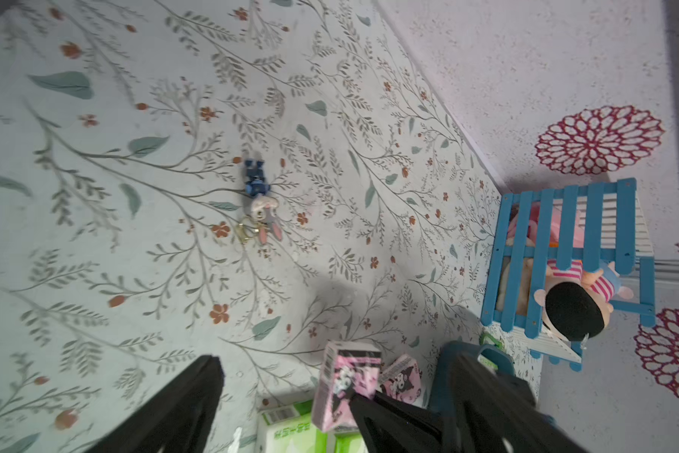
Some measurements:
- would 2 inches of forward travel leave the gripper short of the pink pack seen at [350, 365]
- Yes.
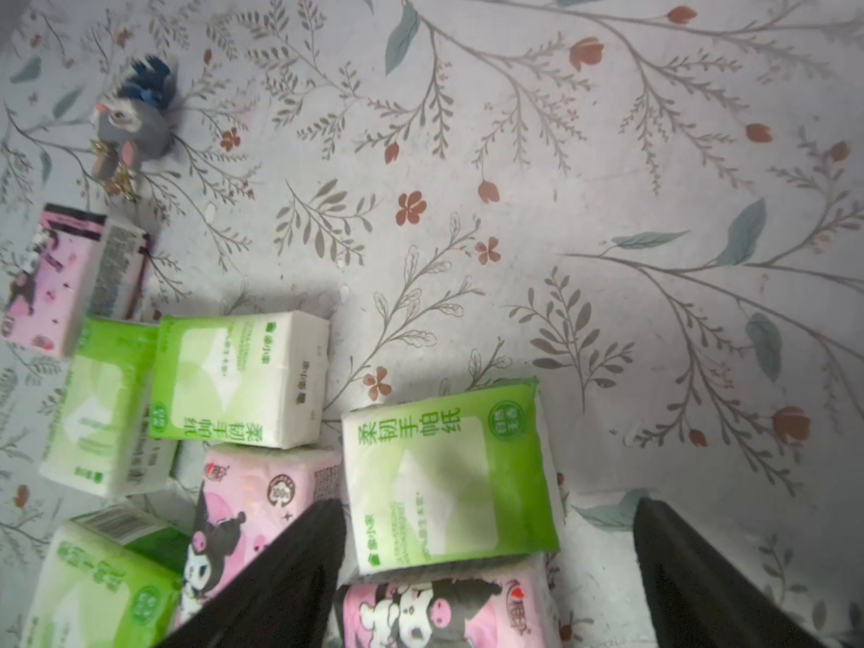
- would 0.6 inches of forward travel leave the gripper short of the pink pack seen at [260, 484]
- Yes.
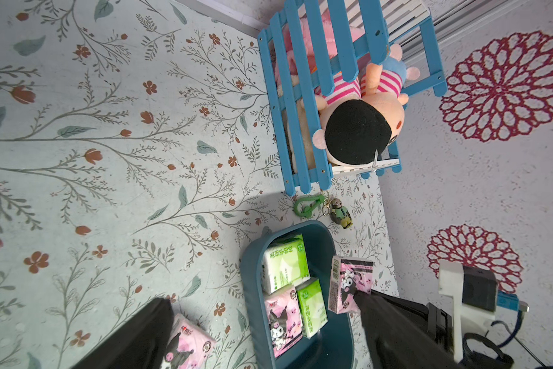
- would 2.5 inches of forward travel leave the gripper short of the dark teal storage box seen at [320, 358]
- Yes.
